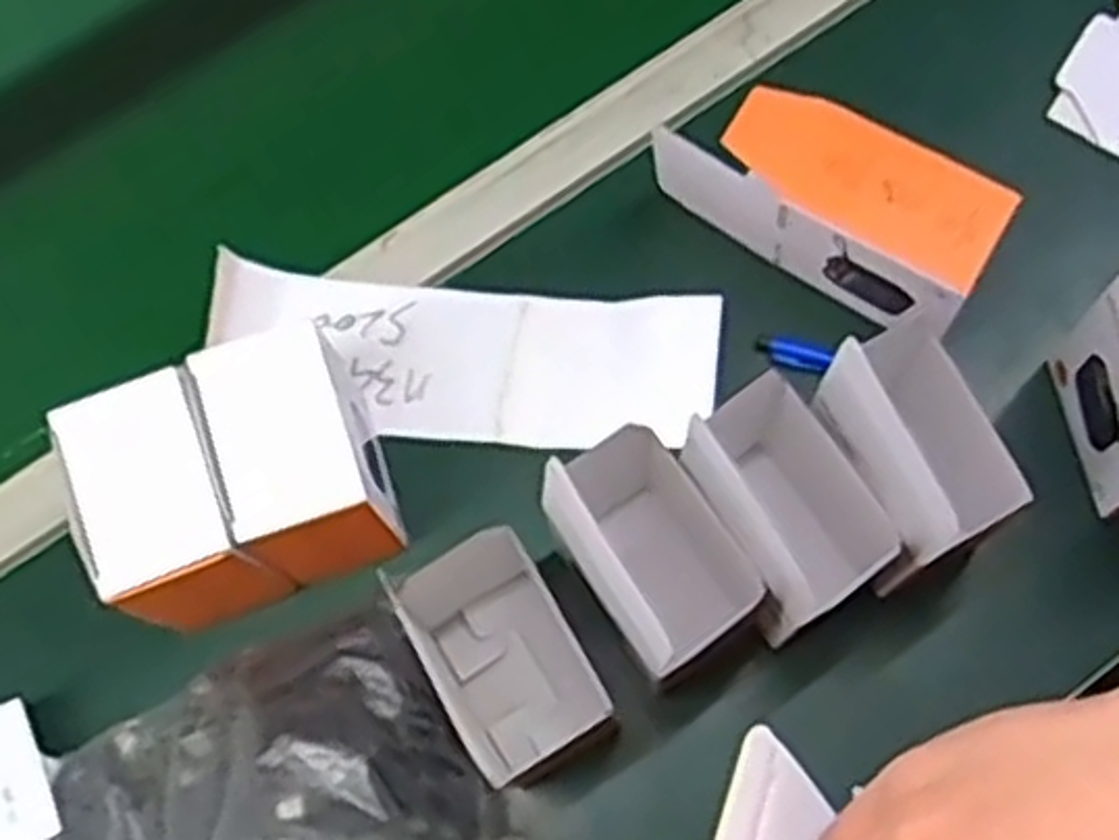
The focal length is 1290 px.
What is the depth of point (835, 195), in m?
0.68
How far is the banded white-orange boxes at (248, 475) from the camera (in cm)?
65.6
